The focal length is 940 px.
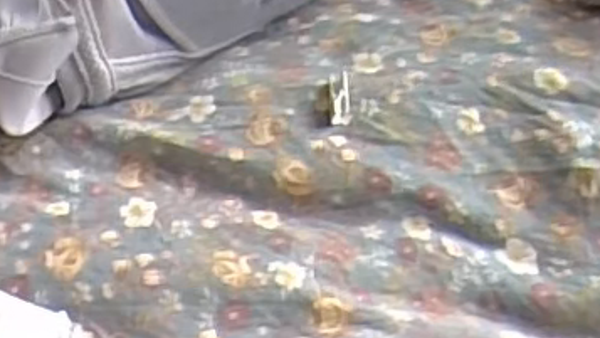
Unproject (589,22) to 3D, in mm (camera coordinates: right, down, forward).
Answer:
(104, -53, 341)

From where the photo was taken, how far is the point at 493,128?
1.011 ft

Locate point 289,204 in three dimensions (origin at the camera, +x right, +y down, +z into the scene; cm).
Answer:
(-0.3, 1.1, 29.7)

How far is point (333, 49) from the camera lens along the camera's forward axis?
0.333 meters

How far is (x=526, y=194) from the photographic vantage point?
29.8cm

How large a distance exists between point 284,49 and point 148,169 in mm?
69

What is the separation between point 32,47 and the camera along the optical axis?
290 millimetres

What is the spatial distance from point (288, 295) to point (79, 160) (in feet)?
0.288

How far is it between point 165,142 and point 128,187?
0.062ft

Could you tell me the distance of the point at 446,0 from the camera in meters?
0.356

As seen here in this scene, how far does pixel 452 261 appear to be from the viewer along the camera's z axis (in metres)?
0.286

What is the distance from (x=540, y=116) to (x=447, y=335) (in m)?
0.084

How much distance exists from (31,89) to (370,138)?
108 mm

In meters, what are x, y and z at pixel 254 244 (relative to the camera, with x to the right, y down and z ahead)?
(-0.014, 0.023, 0.283)

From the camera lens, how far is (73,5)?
0.298 m

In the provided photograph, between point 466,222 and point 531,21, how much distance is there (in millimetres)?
90

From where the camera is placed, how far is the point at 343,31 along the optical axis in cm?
33.9

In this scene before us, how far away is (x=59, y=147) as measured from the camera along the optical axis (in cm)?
31.3
